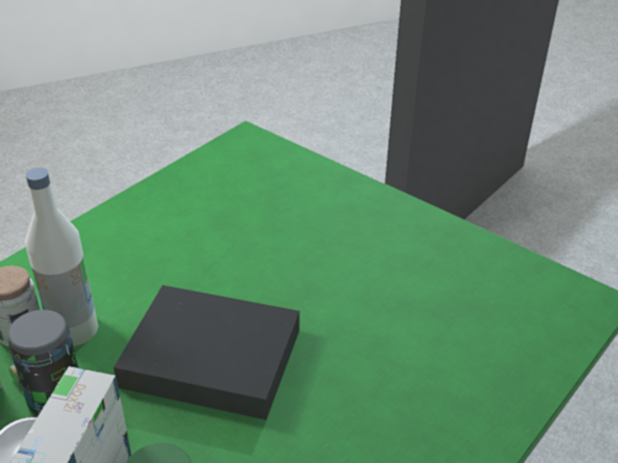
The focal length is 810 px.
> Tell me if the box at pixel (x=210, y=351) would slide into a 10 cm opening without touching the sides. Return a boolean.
False
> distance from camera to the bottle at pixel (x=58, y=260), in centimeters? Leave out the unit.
116.2
